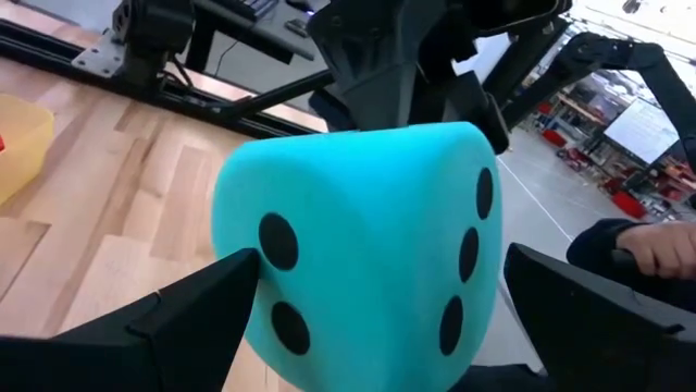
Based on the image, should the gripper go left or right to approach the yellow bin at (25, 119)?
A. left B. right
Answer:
A
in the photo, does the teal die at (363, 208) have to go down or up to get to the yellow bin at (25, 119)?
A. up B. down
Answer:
A
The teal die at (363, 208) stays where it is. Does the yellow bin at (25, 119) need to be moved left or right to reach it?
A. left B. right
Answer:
B
